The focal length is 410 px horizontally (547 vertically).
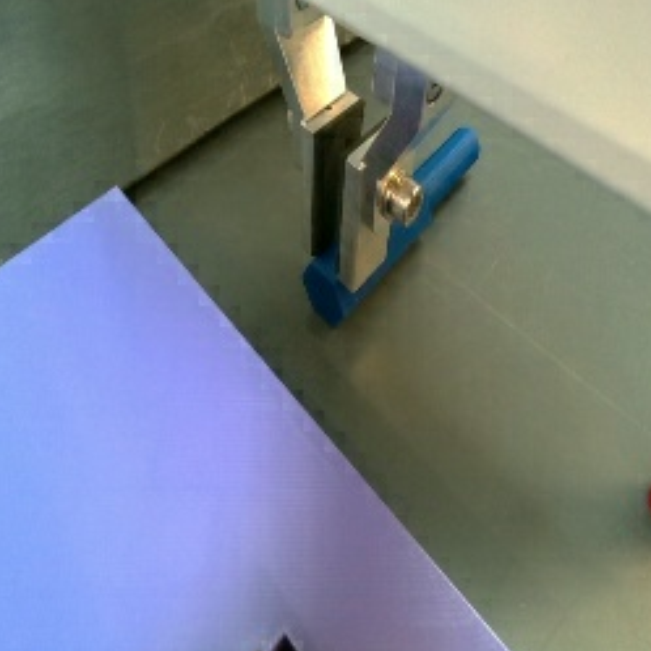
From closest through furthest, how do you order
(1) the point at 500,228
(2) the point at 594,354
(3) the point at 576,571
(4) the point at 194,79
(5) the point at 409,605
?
(5) the point at 409,605 < (3) the point at 576,571 < (2) the point at 594,354 < (1) the point at 500,228 < (4) the point at 194,79

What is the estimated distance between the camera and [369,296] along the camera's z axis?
168mm

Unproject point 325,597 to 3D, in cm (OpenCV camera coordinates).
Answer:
(0.0, 3.3, 6.6)

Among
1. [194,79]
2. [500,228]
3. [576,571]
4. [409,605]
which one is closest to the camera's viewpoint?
[409,605]

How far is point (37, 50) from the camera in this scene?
17.3cm

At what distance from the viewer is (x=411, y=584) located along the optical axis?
67mm

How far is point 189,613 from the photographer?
65 mm

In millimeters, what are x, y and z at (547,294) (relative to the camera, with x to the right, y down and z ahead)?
(90, -10, 167)

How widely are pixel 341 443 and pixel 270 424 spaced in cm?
6.1

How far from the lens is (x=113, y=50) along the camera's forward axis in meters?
0.188

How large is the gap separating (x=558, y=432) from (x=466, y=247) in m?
0.070

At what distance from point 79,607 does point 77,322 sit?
4.8 centimetres

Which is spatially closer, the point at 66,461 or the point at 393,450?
the point at 66,461

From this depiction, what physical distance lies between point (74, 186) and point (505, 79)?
18.5cm

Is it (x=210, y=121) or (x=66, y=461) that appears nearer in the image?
(x=66, y=461)

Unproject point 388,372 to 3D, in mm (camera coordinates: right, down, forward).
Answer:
(23, 13, 150)

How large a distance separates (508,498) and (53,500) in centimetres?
12.2

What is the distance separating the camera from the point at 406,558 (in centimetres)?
6.9

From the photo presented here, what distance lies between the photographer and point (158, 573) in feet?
0.222

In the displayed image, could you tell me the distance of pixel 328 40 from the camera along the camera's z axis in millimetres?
127

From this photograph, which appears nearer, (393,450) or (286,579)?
(286,579)

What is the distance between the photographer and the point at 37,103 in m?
0.173

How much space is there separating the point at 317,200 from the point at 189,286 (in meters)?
0.063
